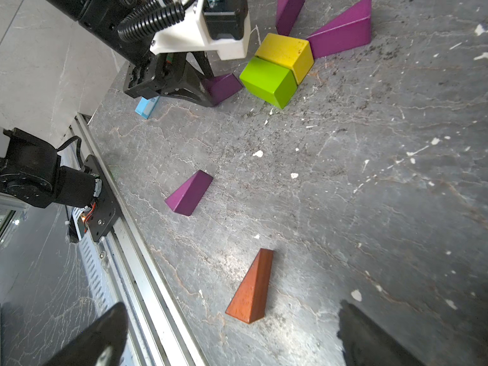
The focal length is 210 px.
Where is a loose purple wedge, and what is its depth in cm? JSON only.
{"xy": [188, 192], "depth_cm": 25.9}
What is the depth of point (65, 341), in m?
0.344
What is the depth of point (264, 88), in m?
0.236
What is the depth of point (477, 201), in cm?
15.0
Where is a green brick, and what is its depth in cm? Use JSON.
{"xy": [268, 80], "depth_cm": 23.6}
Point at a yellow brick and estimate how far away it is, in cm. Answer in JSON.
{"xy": [284, 54], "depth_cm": 23.4}
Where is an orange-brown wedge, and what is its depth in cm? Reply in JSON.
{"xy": [253, 287], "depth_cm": 18.4}
